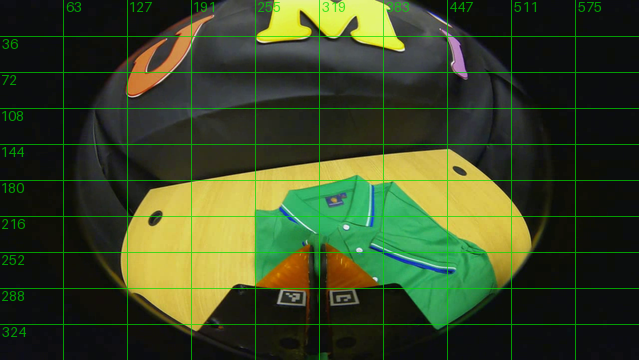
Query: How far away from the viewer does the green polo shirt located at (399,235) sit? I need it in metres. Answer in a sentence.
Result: The distance between the lens and the green polo shirt located at (399,235) is 0.193 meters.
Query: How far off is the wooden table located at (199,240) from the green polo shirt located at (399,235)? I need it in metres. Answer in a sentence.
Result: The distance from the green polo shirt located at (399,235) to the wooden table located at (199,240) is 0.307 meters.
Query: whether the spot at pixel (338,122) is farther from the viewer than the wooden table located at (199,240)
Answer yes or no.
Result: Yes
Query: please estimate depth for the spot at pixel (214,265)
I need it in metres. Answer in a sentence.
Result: The distance from the camera to the spot at pixel (214,265) comes out to 0.158 meters.
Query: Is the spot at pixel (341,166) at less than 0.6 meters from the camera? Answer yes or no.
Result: Yes
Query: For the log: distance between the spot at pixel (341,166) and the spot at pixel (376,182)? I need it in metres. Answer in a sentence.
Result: The vector from the spot at pixel (341,166) to the spot at pixel (376,182) has a length of 0.092 meters.
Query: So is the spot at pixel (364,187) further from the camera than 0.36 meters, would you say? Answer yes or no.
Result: No
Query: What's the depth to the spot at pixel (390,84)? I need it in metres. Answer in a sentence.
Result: The z-distance from the camera to the spot at pixel (390,84) is 0.264 meters.
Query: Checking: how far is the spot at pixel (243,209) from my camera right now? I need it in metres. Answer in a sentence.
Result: Measured from the camera, the spot at pixel (243,209) is 0.254 meters away.
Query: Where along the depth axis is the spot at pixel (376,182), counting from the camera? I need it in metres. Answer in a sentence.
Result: The distance between the lens and the spot at pixel (376,182) is 0.306 meters.
